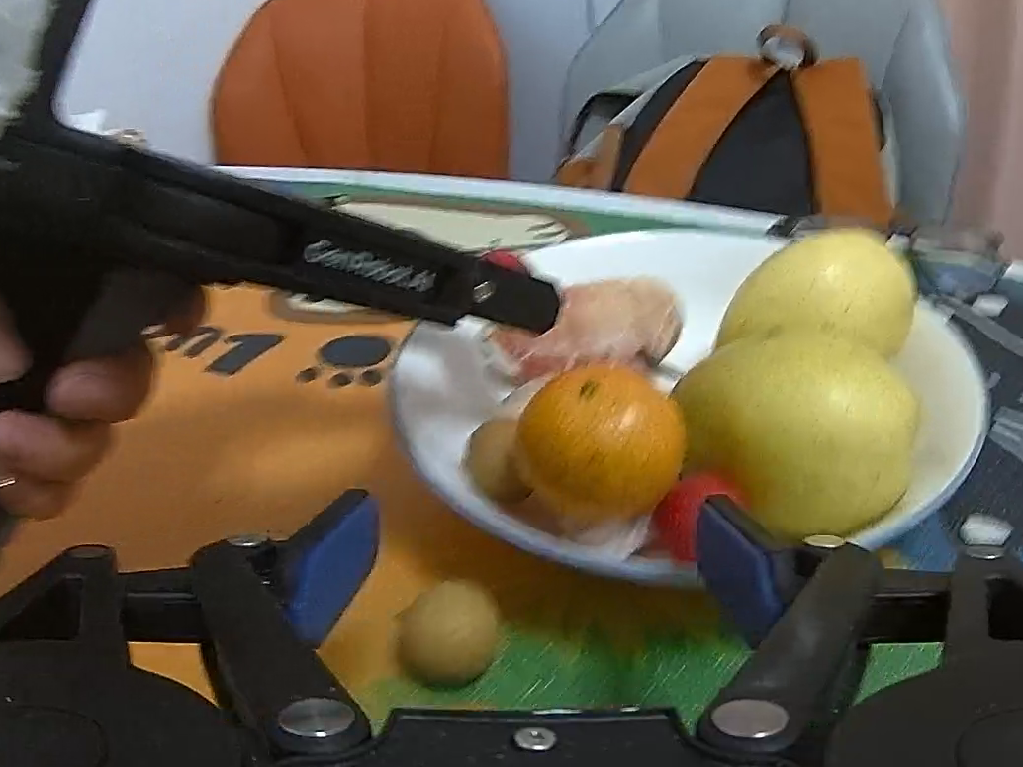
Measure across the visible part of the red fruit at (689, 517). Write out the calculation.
Real size: about 2.4 cm
Opposite edges: (664, 547), (723, 478)
Size in the image = sqrt((723 - 664)^2 + (547 - 478)^2) = 91 px
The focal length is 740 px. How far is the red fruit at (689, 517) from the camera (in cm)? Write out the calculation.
Distance from the camera = focal length * real size / size in the image = 740 * 2.4 / 91 = 19.5 cm
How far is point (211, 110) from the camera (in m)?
1.044
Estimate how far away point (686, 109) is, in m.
0.712
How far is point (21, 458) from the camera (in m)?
0.139
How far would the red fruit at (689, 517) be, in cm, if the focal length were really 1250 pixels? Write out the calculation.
Distance from the camera = focal length * real size / size in the image = 1250 * 2.4 / 91 = 33.0 cm
